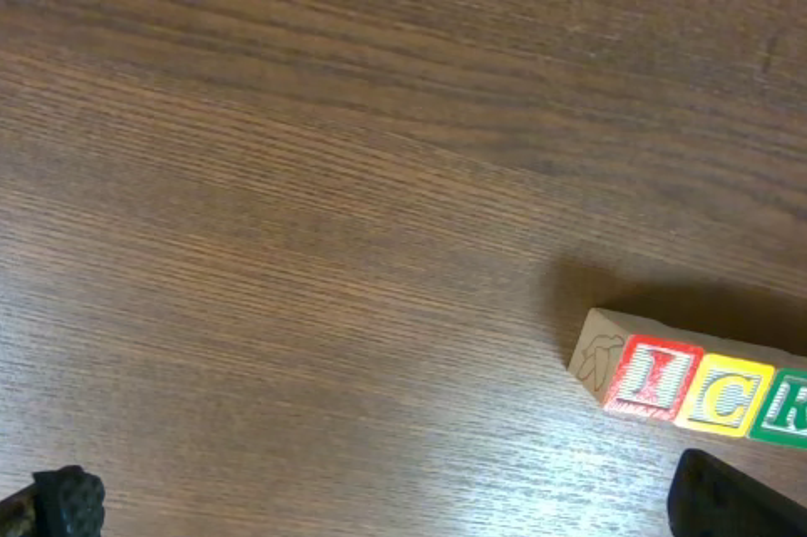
Distance from the claw tips to the yellow-faced cube is estimated at 17 centimetres.
